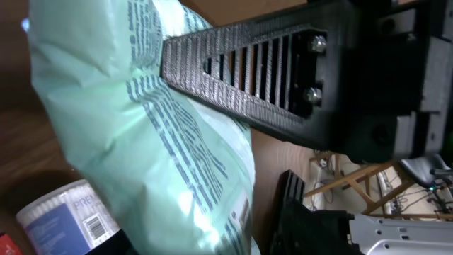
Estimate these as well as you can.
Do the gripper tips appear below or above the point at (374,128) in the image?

The gripper tips appear below the point at (374,128) in the image.

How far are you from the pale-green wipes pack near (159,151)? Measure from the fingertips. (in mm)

The separation between the fingertips and the pale-green wipes pack near (159,151) measures 49 millimeters.

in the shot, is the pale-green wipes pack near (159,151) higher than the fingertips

Yes.

